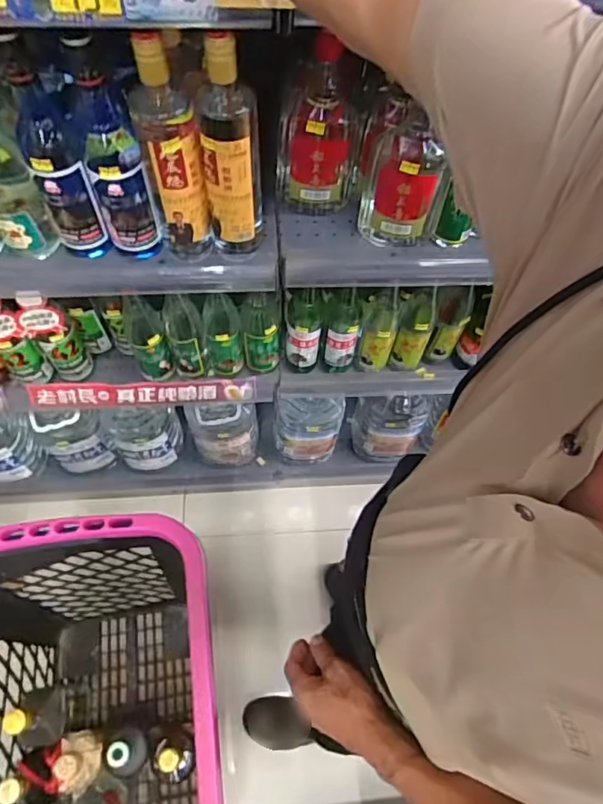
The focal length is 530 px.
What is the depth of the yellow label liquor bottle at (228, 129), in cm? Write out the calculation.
Edges: (219, 31), (239, 253)
Actual span ≈ 25.4 cm
Apparent span = √((239 - 219)² + (253 - 31)²) = 223 px
Depth = focal length · actual span / apparent span = 530 · 25.4 / 223 = 60.4 cm
